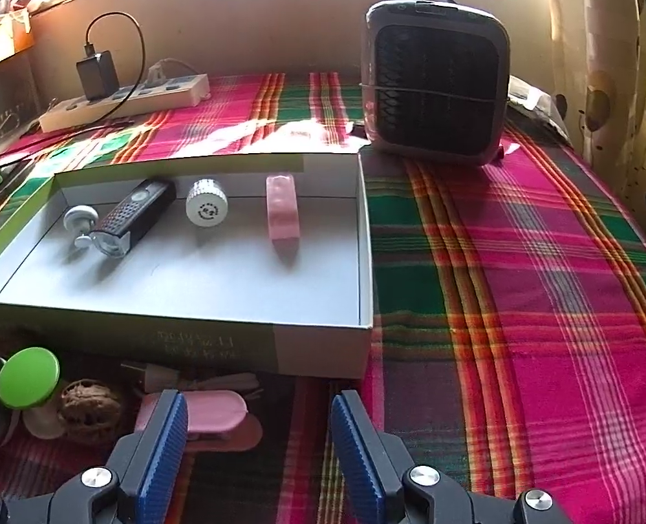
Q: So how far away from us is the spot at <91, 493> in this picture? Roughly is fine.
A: Depth: 6 centimetres.
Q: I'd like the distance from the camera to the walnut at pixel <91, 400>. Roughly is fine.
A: That's 13 centimetres.
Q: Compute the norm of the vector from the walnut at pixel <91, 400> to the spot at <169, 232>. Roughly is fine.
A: Looks like 14 centimetres.
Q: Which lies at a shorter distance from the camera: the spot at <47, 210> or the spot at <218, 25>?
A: The spot at <47, 210> is closer to the camera.
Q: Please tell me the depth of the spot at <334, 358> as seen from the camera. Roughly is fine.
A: Roughly 16 centimetres from the viewpoint.
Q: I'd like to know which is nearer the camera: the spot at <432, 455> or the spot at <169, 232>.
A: Closer: the spot at <432, 455>
